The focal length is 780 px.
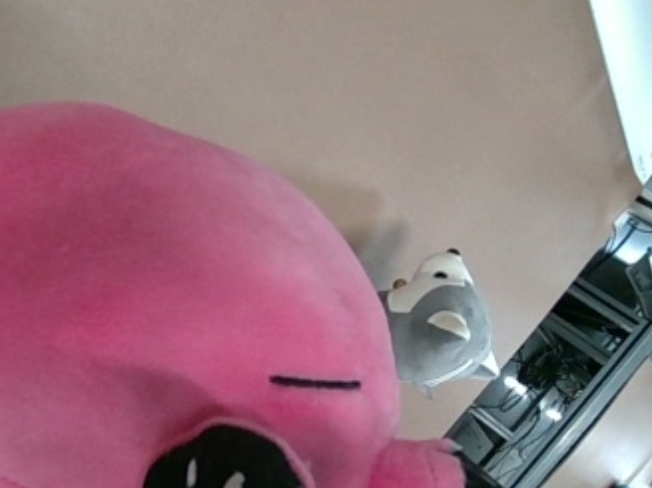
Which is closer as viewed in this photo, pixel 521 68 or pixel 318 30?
pixel 318 30

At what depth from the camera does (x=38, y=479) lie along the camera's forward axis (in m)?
0.17

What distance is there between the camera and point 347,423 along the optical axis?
20.7 centimetres

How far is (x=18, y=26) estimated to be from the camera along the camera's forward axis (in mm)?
460

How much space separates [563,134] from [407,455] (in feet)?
2.45

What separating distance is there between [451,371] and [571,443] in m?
1.16

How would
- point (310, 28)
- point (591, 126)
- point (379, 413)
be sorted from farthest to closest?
1. point (591, 126)
2. point (310, 28)
3. point (379, 413)

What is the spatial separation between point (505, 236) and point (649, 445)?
1.51 metres

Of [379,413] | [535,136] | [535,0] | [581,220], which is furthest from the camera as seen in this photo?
[581,220]

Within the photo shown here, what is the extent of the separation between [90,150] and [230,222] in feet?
0.14

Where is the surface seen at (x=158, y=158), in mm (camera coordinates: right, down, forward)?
(-45, -23, 210)

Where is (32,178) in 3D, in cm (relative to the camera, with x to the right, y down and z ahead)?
(-7.6, -1.7, 19.9)

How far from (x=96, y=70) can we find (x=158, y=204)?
1.115ft

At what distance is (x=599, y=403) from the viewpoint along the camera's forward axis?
5.715ft

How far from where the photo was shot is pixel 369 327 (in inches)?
8.65

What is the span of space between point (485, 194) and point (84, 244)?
742 mm

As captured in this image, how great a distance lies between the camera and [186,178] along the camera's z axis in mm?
207

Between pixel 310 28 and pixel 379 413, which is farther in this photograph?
pixel 310 28

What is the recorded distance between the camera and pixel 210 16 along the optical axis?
0.54 meters

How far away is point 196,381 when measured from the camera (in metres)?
0.19

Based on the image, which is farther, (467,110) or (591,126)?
(591,126)

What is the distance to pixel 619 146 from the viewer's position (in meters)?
1.05

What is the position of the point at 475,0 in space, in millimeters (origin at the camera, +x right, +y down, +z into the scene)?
(133, -217, 721)
